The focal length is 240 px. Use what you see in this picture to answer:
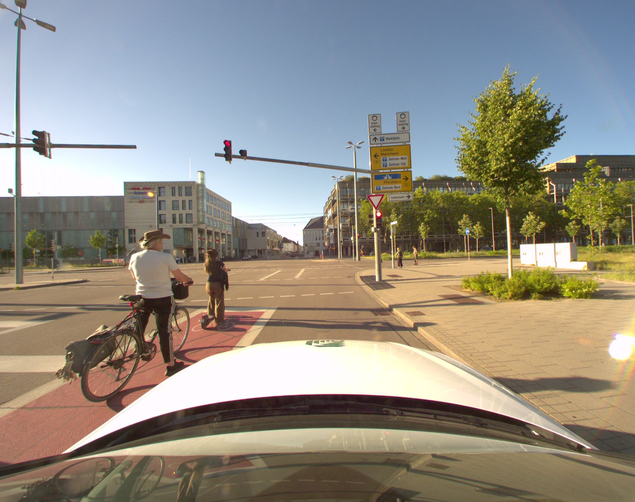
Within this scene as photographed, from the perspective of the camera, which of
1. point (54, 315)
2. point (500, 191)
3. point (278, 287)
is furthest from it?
point (278, 287)

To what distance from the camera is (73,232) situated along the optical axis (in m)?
59.5

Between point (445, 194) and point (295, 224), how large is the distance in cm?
4013

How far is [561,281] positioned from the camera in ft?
20.5

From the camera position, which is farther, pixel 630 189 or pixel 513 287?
pixel 630 189

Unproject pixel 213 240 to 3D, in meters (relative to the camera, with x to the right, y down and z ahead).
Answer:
(-32.86, -2.74, 72.10)

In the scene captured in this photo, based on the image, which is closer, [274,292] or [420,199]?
[274,292]

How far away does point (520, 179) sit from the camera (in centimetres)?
711

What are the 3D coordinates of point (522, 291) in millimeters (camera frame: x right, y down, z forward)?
(5332, 1090, 6323)

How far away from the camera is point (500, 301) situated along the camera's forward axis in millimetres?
6035

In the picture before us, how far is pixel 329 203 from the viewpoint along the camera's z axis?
74795mm

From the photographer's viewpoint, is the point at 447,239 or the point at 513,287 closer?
the point at 513,287

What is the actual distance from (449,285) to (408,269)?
777cm

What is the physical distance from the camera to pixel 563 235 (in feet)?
225

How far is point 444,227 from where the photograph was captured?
2269 inches

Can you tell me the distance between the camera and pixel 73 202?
59387 millimetres

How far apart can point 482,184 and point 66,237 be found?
85930 millimetres

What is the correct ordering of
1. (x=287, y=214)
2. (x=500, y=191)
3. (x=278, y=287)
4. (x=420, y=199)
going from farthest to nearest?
(x=420, y=199) > (x=287, y=214) > (x=278, y=287) > (x=500, y=191)

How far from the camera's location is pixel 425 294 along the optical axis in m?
7.49

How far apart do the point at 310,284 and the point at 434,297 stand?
5328mm

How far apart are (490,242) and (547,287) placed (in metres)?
77.8

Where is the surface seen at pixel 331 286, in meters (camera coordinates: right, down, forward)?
(0.41, 1.52, 9.89)

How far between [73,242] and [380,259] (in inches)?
2970
